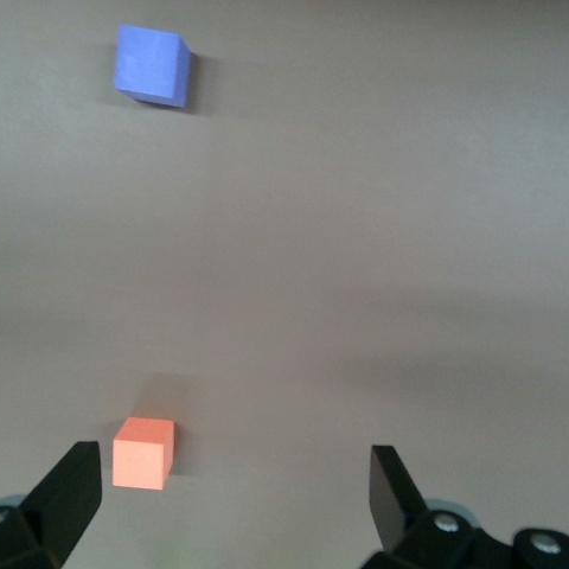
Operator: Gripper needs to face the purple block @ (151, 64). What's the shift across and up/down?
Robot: left by 10.5cm / up by 24.6cm
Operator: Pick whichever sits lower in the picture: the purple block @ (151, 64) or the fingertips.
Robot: the fingertips
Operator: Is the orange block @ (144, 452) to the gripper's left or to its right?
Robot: left
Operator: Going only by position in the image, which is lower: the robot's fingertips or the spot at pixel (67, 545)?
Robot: the spot at pixel (67, 545)
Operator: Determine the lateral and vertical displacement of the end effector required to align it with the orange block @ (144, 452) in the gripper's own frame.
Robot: left by 13.7cm / down by 18.4cm
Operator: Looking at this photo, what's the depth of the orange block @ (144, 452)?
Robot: 55.1cm
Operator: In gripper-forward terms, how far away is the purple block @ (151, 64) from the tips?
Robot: 32.3cm
